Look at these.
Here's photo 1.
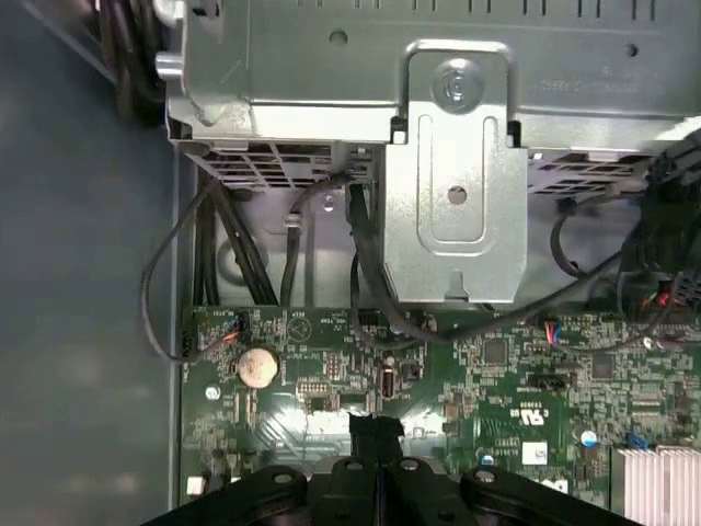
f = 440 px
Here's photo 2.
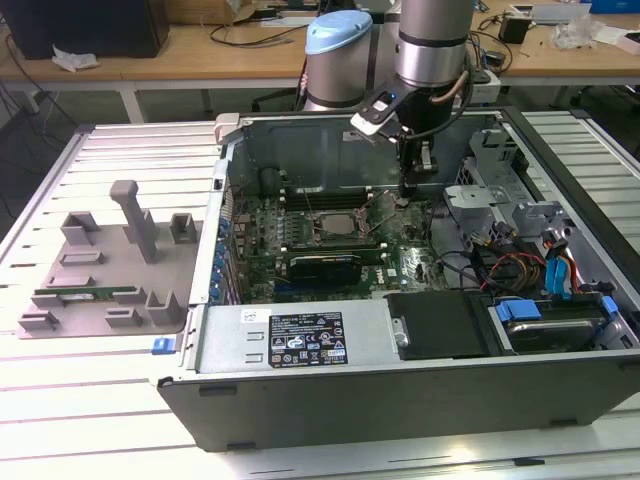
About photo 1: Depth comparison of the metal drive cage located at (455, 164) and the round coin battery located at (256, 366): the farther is the round coin battery.
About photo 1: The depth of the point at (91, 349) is 14.8 centimetres.
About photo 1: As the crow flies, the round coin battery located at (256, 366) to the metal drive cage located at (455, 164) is 14.0 centimetres.
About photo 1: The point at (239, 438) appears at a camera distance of 22.7 centimetres.
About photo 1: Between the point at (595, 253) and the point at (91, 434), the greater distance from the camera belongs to the point at (595, 253).
